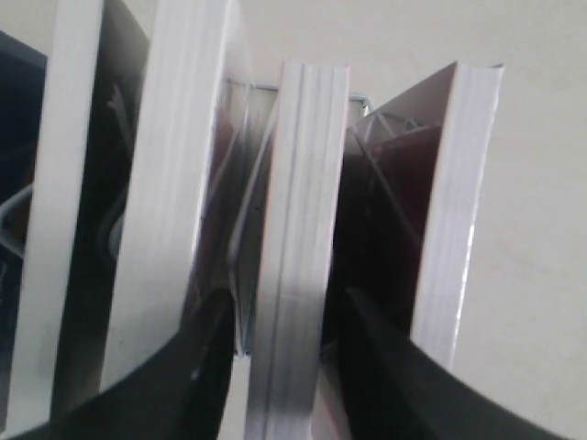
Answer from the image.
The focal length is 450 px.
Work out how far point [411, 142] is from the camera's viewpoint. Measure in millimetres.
Its depth is about 138 mm.
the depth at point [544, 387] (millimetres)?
It's about 317 mm away.
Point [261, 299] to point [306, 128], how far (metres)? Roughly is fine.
Just about 0.04 m.
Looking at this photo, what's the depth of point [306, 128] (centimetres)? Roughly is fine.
Roughly 11 cm.
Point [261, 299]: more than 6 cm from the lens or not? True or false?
true
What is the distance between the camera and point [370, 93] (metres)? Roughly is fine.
It's 0.32 m away.
